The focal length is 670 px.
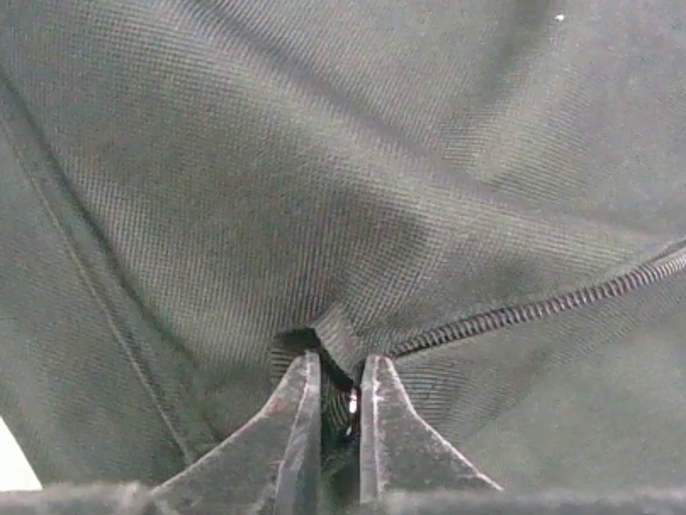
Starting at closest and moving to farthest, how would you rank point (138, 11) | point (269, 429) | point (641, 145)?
point (269, 429) < point (138, 11) < point (641, 145)

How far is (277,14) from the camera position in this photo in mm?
155

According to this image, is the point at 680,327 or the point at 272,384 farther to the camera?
the point at 680,327

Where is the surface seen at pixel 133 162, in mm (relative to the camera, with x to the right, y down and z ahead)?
(-46, -21, 149)

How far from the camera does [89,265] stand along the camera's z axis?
155 millimetres

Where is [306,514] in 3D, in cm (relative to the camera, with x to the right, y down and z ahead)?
(-0.5, 3.9, 9.9)

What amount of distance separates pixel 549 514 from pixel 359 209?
11.4 cm

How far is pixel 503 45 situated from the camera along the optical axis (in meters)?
0.17

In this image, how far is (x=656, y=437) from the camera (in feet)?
0.69

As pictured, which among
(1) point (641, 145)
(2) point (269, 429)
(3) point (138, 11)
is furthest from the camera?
(1) point (641, 145)

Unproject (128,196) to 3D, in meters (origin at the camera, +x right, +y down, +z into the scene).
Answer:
(-0.047, -0.013, 0.150)

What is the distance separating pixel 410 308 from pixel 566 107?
69 mm

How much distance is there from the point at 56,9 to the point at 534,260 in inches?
4.74

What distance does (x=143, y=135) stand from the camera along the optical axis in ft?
0.48

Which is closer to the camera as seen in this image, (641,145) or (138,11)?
(138,11)

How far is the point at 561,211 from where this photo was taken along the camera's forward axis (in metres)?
0.17

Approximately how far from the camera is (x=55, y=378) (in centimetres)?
15.5

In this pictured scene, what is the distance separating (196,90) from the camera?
0.14 meters

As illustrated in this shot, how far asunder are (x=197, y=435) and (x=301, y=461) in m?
0.07

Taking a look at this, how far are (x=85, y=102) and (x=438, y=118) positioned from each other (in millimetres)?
80

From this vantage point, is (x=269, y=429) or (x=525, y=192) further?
(x=525, y=192)

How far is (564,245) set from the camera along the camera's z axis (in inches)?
6.50
